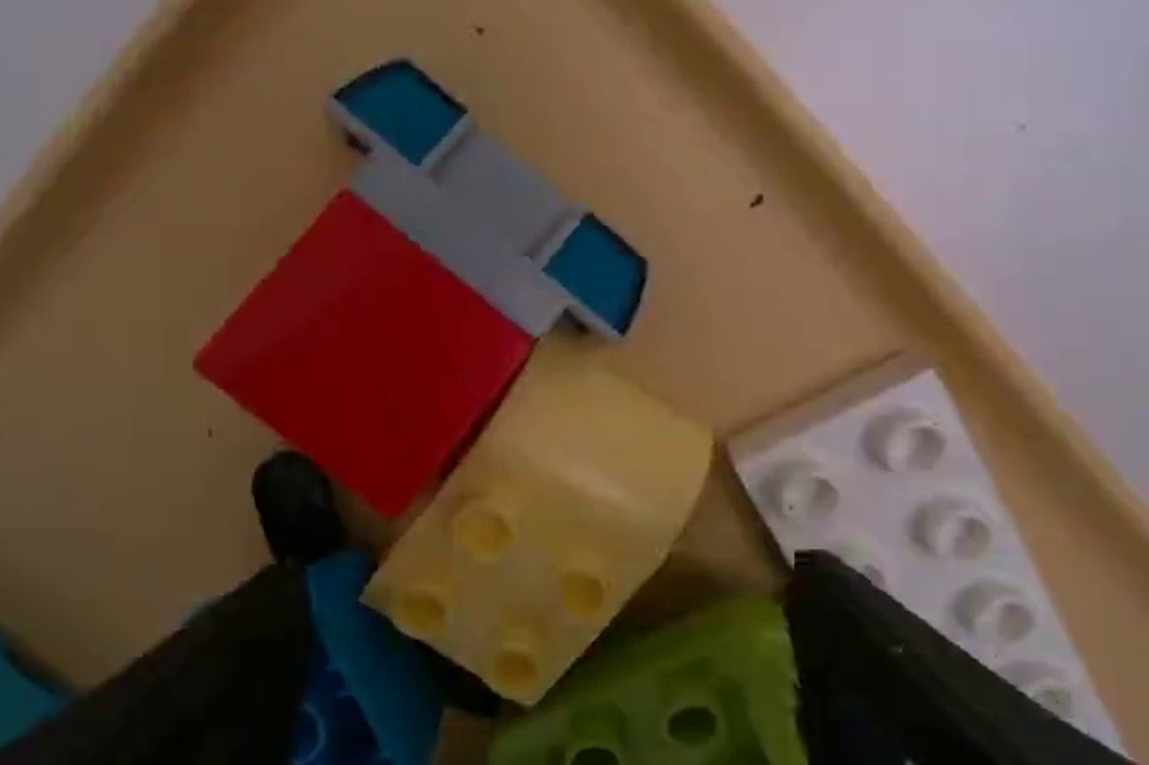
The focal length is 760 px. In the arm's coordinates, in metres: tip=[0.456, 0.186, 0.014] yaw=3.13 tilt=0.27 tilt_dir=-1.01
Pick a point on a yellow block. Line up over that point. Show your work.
Yellow block: at (560, 500)
Going straight down, the gripper lands at: (564, 550)
Error right in the image ≈ -0.001 m
Error up in the image ≈ 0.008 m
Image right, in the arm's axes = (cos(yaw), sin(yaw)) = (cos(3.13), sin(3.13)) = (-1.000, 0.012)
Image up, in the arm's axes = (-sin(yaw), cos(yaw)) = (-0.012, -1.000)
Move = error right · image right + error up · image up = -0.001 · (-1.000, 0.012) + 0.008 · (-0.012, -1.000) = (0.001, -0.008) m
New position = tip + move = (0.456, 0.186) + (0.001, -0.008) = (0.457, 0.178) m
Distance to move = √(0.001² + (-0.008)²) = 0.008 m
Lined up before the move (within 0.02 m)? 0.008 < 0.02, so yes
